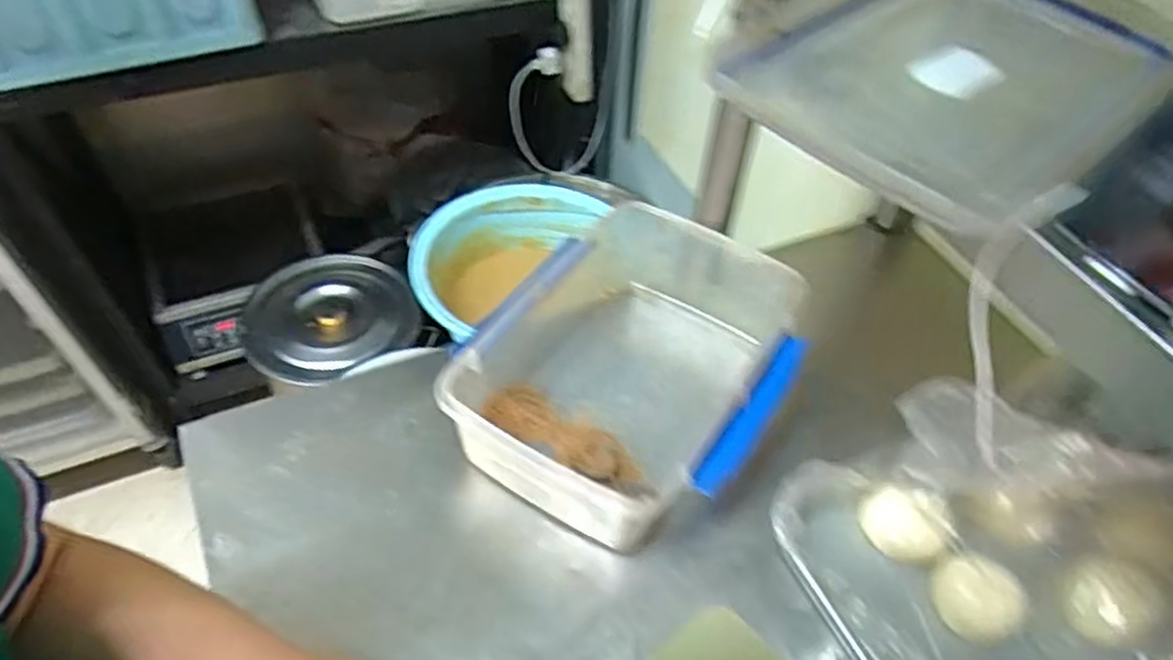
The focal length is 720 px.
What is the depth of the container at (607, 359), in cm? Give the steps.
Edge pixels: (724, 234), (539, 511)
Real size ≈ 29.5 cm
Apparent size = √((724 − 539)² + (511 − 234)²) = 333 px
Depth = focal length × real size / apparent size = 720 × 29.5 / 333 = 63.8 cm
